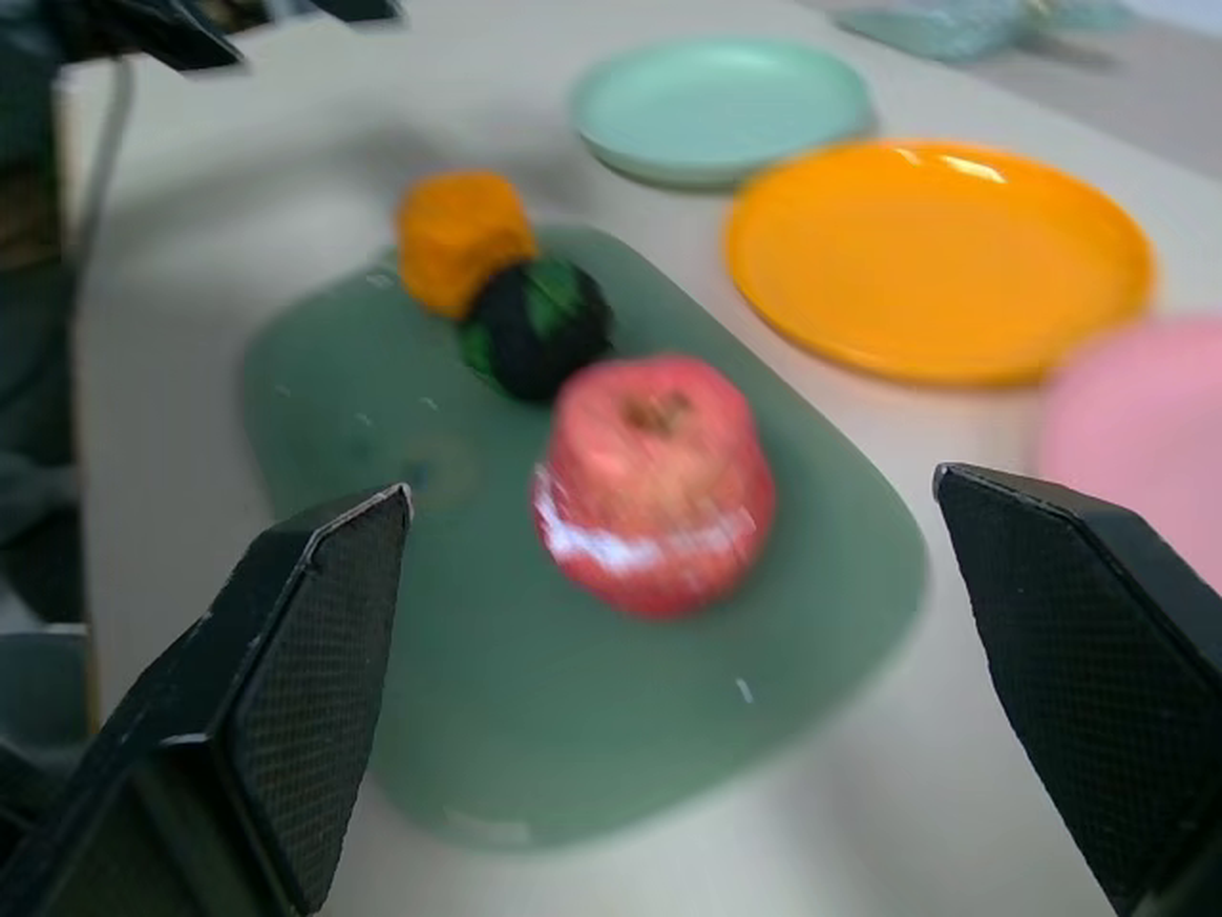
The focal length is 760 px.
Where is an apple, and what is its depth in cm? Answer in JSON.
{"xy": [653, 480], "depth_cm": 21.0}
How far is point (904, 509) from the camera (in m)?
0.276
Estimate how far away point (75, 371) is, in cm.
37.2
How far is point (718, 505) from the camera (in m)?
0.217
